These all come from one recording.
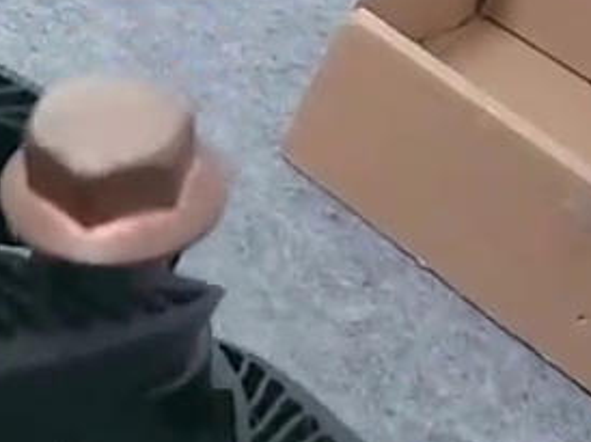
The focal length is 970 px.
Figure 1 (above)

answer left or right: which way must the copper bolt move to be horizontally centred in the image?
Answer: right
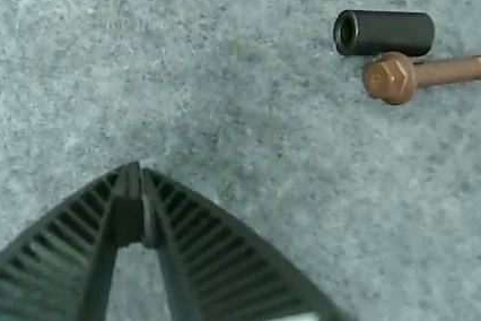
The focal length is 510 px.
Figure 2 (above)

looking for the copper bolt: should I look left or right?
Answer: right
